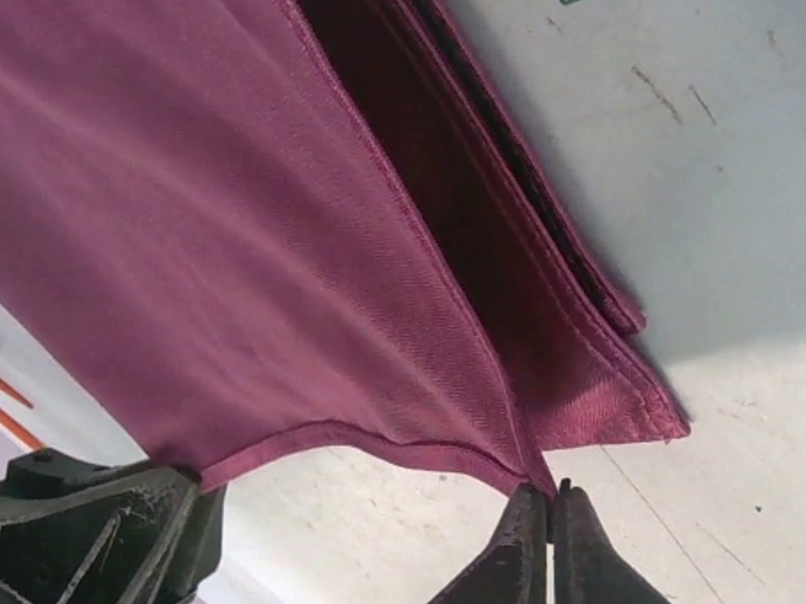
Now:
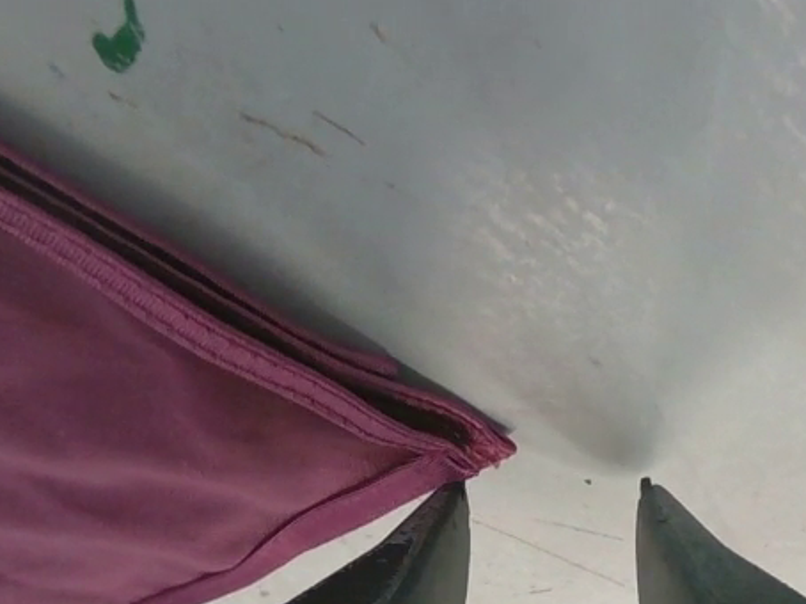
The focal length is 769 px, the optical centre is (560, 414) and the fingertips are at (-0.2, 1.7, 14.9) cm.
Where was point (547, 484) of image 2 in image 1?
[720, 491]
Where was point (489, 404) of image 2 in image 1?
[690, 388]
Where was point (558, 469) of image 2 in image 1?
[736, 482]
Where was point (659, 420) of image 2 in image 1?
out of view
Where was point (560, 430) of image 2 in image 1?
[753, 446]
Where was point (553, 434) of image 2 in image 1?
[745, 446]
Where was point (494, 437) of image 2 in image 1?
[675, 416]
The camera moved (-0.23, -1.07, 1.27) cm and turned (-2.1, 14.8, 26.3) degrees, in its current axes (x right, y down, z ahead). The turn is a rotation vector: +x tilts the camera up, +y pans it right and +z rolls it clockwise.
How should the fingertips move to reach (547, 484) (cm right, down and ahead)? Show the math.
Match in image 1: (720, 491)
Lens distortion: small
Corrected for the turn = (720, 491) rotated by (2.1, -14.8, -26.3) degrees = (536, 429)
Shift in y = 429 − 484 = -55 px
Pixels from centre = 429 − 414 = 15 px
Depth = (focal length × move down − pixels from centre × move ahead) / shift = (769 × (-1.07) − 15 × 1.27) / (-55) = (-822.83 − 19.05) / (-55) = -841.88 / (-55) = 15.3 cm
Right of the camera = (x − centre x) × depth / focal length = (547 − 560) × 15.3 / 769 = -0.3 cm
Down from the camera = (y − centre y) × depth / focal length = (484 − 414) × 15.3 / 769 = 1.4 cm
From the fingertips = (right, down, depth) − fingertips = (-0.3, 1.4, 15.3) − (-0.2, 1.7, 14.9) = (-0.1, -0.3, 0.4) cm
Would closing now pinch that exact spot? yes
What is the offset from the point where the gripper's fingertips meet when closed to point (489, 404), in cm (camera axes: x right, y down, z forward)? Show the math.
Match in image 1: (690, 388)
Lens distortion: small
Corrected for the turn = (690, 388) rotated by (2.1, -14.8, -26.3) degrees = (466, 351)
Shift in y = 351 − 404 = -53 px
Pixels from centre = 351 − 414 = -63 px
Depth = (focal length × move down − pixels from centre × move ahead) / shift = (769 × (-1.07) − (-63) × 1.27) / (-53) = (-822.83 − (-80.01)) / (-53) = -742.82 / (-53) = 14.0 cm
Right of the camera = (x − centre x) × depth / focal length = (489 − 560) × 14.0 / 769 = -1.3 cm
Down from the camera = (y − centre y) × depth / focal length = (404 − 414) × 14.0 / 769 = -0.2 cm
From the fingertips = (right, down, depth) − fingertips = (-1.3, -0.2, 14.0) − (-0.2, 1.7, 14.9) = (-1.1, -1.9, -0.9) cm
Would closing now pinch that exact spot? no
